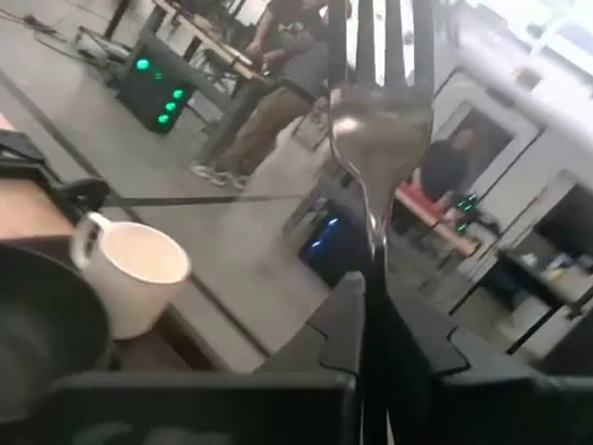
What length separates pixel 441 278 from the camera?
3.385 m

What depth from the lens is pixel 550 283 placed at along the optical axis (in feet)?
9.756

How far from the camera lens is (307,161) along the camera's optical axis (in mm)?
3652

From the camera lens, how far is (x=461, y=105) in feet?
11.955

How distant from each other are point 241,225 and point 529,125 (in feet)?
8.796

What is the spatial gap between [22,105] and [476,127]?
3.459 meters

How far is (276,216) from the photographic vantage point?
353.7 cm

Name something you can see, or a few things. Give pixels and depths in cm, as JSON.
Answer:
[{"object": "fork", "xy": [377, 90], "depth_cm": 9.8}]

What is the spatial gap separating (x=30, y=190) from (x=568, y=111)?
13.137 ft

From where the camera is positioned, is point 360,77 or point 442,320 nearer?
point 442,320

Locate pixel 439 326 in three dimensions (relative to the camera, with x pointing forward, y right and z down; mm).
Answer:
(69, 25, 18)

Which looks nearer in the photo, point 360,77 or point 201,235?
point 360,77

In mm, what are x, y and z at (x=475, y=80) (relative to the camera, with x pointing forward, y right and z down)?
(3598, 1666, -1320)

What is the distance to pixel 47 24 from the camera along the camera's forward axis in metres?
3.543

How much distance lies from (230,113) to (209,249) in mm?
1359

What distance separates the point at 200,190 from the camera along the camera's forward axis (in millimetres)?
3015

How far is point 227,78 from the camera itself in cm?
340.7

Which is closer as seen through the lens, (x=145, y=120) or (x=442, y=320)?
(x=442, y=320)
